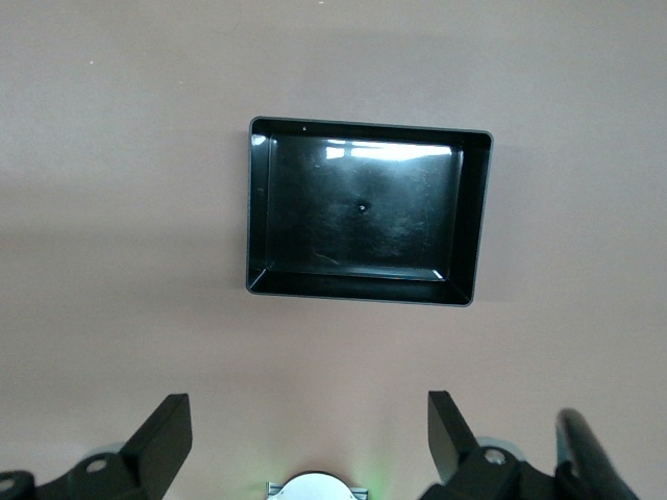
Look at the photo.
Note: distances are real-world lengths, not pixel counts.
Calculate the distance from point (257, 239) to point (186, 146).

7.4 inches

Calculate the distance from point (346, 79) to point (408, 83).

3.7 inches

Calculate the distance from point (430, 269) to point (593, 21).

17.1 inches

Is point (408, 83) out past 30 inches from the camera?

no

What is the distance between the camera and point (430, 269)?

25.9 inches

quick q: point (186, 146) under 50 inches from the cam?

yes

